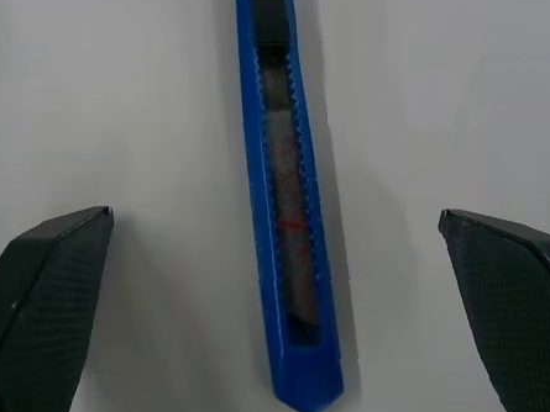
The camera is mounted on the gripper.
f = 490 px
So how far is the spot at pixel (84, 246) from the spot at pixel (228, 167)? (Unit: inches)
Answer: 1.4 in
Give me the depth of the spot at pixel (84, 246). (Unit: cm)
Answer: 8.5 cm
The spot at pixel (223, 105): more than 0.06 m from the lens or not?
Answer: yes
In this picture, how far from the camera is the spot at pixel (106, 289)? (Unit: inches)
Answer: 3.9 in
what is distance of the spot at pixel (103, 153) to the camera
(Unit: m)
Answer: 0.104 m
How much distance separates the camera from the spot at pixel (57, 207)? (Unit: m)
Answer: 0.099 m
